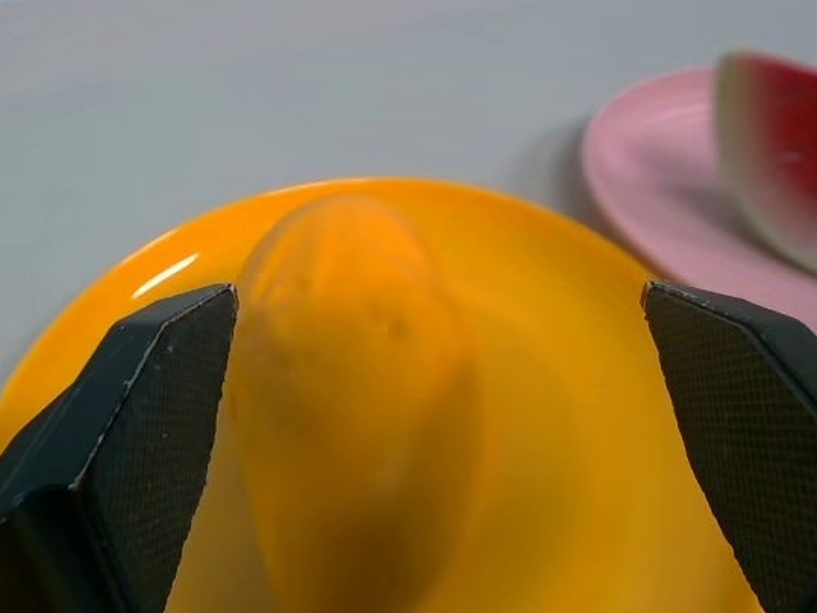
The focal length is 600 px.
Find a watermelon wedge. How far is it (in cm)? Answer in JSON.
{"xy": [793, 123], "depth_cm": 20.4}
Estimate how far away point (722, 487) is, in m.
0.080
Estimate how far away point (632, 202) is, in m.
0.238
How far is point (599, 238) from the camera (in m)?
0.201
